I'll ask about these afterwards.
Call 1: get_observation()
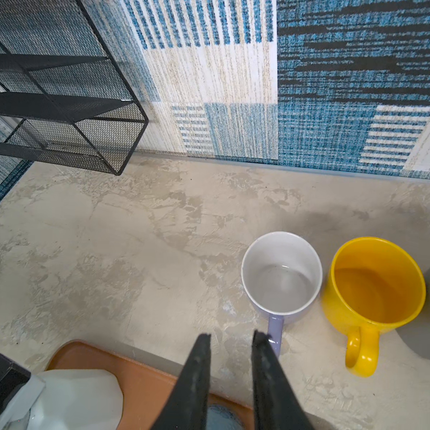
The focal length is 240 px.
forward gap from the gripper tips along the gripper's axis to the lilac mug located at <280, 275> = 20.6 centimetres.
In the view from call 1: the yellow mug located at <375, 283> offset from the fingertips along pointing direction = 16.9 centimetres.
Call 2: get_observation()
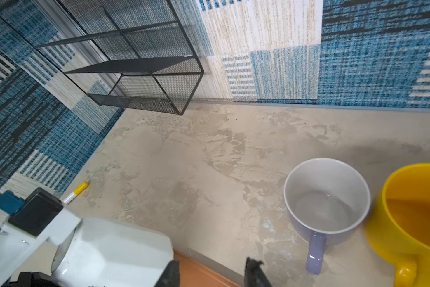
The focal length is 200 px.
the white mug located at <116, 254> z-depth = 20.3 centimetres.
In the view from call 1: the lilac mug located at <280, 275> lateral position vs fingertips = 7.3 centimetres to the right.
